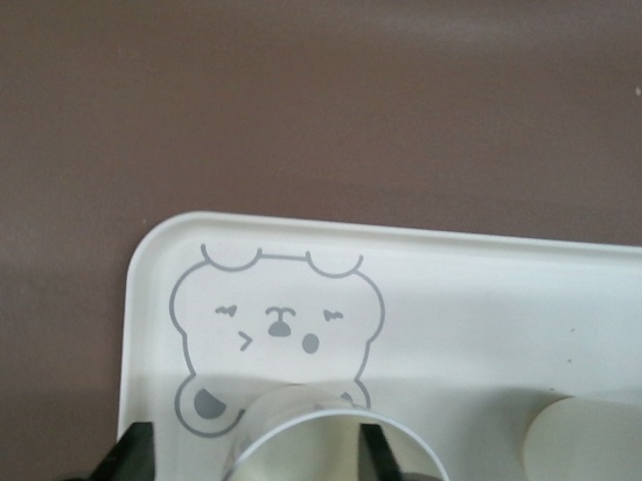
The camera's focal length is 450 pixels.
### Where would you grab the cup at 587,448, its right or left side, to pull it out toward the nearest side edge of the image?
Right

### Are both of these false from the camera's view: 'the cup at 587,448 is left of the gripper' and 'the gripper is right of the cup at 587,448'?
Yes

